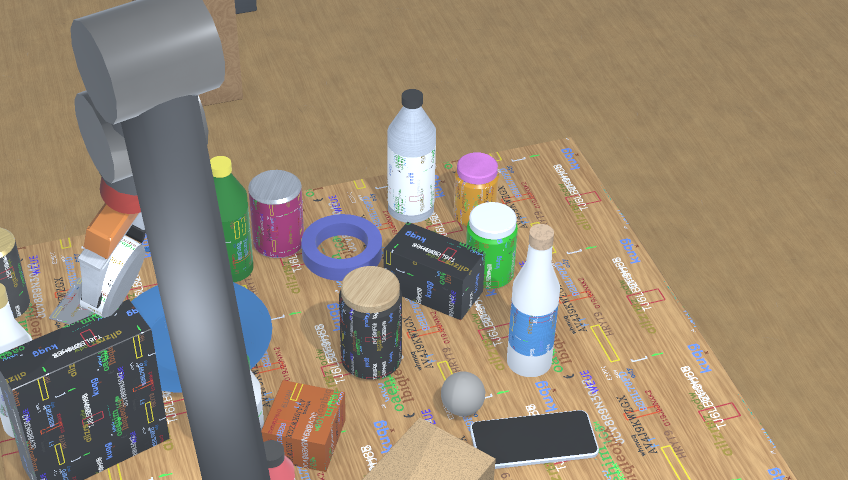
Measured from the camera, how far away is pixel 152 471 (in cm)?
171.2

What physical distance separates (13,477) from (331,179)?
1.686m

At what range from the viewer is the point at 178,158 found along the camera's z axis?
108.2 centimetres

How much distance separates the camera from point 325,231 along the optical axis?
2.018m

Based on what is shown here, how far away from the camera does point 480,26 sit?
3.794 meters

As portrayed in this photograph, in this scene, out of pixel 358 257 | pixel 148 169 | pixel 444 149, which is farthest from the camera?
pixel 444 149

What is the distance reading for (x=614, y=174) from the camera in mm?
3337

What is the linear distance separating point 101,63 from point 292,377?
0.873 meters

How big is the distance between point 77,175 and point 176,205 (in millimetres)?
2291

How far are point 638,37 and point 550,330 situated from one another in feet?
6.983

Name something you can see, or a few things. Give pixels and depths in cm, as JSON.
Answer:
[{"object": "box", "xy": [436, 269], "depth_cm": 187.3}, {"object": "can", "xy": [276, 213], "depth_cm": 193.5}]

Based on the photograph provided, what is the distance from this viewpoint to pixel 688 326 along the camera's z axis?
191.0 cm

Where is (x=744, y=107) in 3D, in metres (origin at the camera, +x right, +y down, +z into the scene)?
(0.815, -0.337, 3.542)

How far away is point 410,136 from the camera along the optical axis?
195.7cm

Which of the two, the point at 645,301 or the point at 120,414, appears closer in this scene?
the point at 120,414

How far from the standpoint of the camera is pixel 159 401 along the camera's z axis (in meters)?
1.697

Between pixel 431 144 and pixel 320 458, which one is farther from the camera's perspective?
pixel 431 144

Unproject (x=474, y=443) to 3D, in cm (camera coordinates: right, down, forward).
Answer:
(6.3, 25.5, 174.4)
